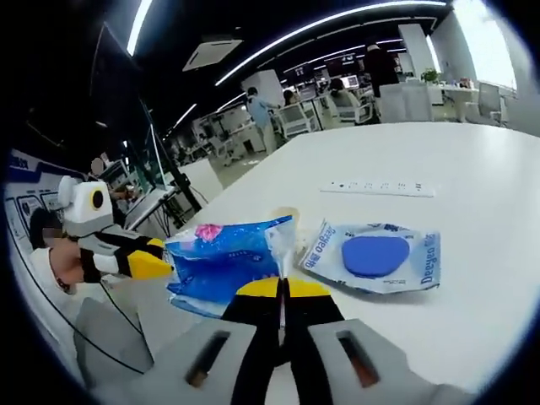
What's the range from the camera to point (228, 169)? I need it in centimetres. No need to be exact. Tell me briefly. Point (228, 169) appears at a camera distance of 428 cm.
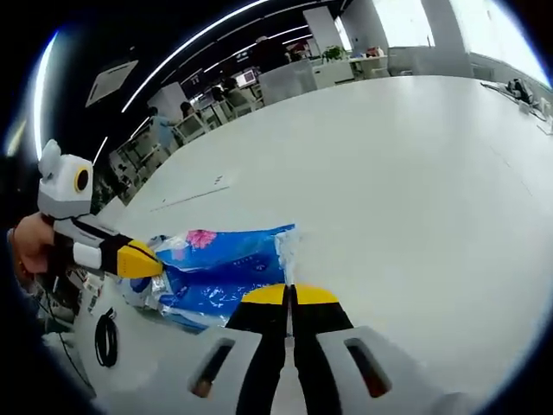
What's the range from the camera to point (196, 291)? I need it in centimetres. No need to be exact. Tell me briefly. Point (196, 291) appears at a camera distance of 13 cm.
